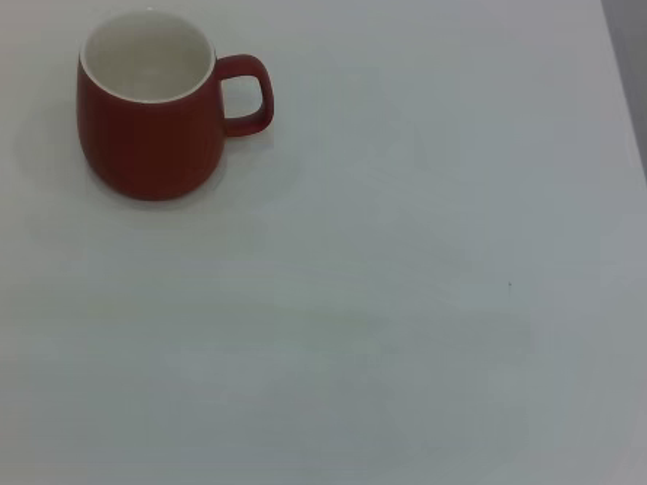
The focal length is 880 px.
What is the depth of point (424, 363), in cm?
54.3
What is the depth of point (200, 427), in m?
0.51
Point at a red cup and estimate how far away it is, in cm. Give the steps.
Pixel: (152, 125)
Edge pixels: (119, 189), (202, 34)
Size in pixels = sqrt((202 - 119)^2 + (189 - 34)^2) = 176 px
Actual size ≈ 11.1 cm
Depth = focal length * actual size / size in pixels = 880 * 11.1 / 176 = 55.5 cm
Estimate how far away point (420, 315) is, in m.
0.56
